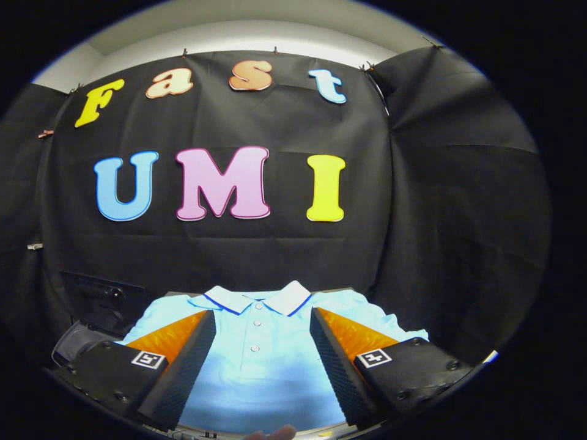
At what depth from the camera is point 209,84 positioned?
0.63 m

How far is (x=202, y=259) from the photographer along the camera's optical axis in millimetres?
699

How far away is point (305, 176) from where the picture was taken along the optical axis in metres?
0.78

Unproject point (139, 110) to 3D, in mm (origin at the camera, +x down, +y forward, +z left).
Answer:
(-570, 545, 638)

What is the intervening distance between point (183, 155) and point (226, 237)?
0.41 m

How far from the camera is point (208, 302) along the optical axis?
299mm

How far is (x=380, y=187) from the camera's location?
84.4cm

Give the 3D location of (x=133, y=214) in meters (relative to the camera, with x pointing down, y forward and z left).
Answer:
(-0.032, 0.603, 0.618)

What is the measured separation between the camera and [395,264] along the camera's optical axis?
32.03 inches

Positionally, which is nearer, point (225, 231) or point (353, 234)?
point (225, 231)

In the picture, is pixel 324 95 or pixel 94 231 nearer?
pixel 94 231

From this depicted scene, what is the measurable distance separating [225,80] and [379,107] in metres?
0.76

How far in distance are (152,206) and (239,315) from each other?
2.062 feet

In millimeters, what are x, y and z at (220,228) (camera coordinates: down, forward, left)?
(37, 713, 271)

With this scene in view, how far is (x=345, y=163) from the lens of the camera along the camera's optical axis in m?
0.81

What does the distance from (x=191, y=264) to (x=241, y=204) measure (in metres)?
0.34

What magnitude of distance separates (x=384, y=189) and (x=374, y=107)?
1.617 ft

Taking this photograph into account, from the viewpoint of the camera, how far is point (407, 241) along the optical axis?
777 millimetres

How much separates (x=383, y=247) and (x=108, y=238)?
48.58 inches

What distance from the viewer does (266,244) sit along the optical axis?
0.76m

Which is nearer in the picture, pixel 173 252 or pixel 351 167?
pixel 173 252
